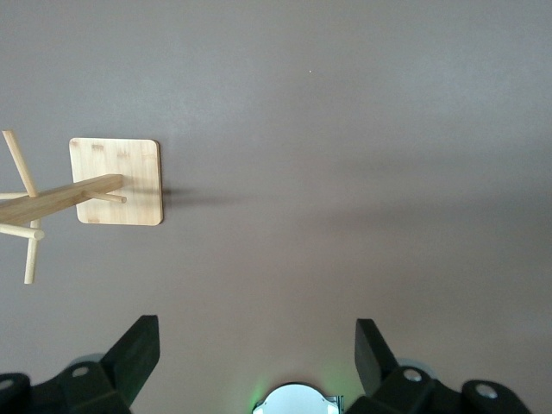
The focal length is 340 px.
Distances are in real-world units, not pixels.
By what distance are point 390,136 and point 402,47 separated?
5.85 inches

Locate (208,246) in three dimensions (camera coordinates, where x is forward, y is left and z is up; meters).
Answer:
(0.656, 0.138, -0.070)

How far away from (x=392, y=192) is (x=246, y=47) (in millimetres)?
369

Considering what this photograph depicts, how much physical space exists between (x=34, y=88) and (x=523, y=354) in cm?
109.3

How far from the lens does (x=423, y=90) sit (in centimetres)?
58.0

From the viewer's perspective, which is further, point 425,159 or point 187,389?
point 187,389

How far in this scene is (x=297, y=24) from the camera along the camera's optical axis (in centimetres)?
55.8

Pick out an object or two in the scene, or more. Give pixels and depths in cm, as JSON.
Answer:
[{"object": "rack", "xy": [116, 182], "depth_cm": 59.2}]

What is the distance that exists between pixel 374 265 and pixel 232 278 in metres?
0.28

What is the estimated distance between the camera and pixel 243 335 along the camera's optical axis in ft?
2.31

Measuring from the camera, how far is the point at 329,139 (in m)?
0.60

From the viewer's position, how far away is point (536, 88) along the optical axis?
0.58 metres

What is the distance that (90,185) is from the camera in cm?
51.0

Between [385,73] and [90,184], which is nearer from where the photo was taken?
[90,184]

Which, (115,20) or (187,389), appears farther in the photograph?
(187,389)

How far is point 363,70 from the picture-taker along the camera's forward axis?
57.4 cm

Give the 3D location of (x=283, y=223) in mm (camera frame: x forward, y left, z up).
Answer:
(643, -9, -25)

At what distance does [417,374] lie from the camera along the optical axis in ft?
0.35
